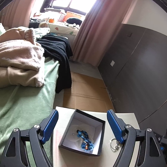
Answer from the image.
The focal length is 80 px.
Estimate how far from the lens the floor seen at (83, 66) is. around 61.4 inches
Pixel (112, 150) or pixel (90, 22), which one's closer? pixel (112, 150)
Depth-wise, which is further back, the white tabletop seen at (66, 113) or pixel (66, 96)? pixel (66, 96)
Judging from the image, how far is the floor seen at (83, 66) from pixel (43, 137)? around 61.1 inches
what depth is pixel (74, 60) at around 62.3 inches
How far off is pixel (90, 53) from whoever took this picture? around 58.0 inches
